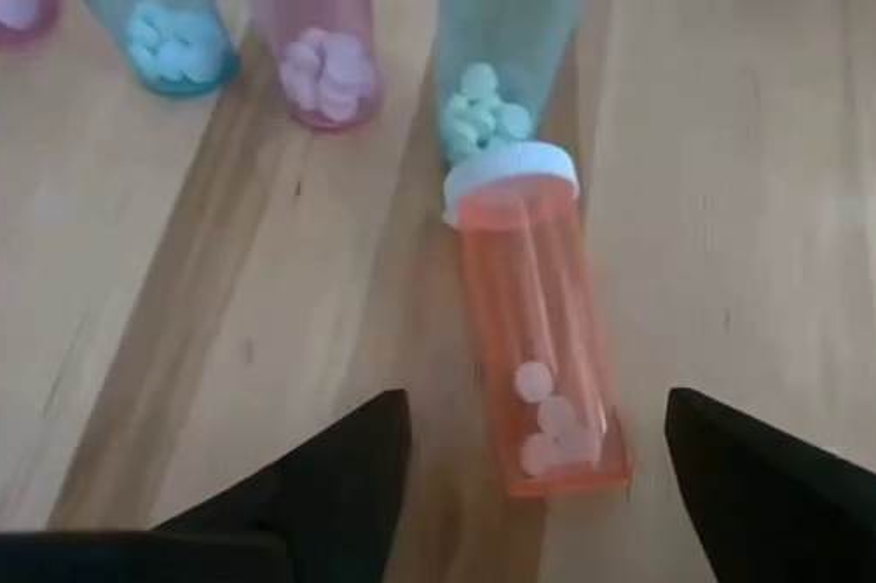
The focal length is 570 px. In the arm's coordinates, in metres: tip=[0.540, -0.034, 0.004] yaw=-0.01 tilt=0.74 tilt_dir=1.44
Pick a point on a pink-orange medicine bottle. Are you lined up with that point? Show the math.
Pink-orange medicine bottle: pixel (545, 349)
Spot straight below the gripper: (544, 413)
Gap right in the image ≈ 0.000 m
Gap up in the image ≈ 0.013 m
Image right, in the arm's axes = (cos(yaw), sin(yaw)) = (cos(-0.01), sin(-0.01)) = (1.000, -0.010)
Image up, in the arm's axes = (-sin(yaw), cos(yaw)) = (0.010, 1.000)
Move = gap right × image right + gap up × image up = 0.000 × (1.000, -0.010) + 0.013 × (0.010, 1.000) = (0.000, 0.013) m
Goal = tip + move = (0.540, -0.034) + (0.000, 0.013) = (0.540, -0.021) m
Distance to move = √(0.000² + 0.013²) = 0.013 m
Lined up (within 0.02 m)? 0.013 < 0.02, so yes
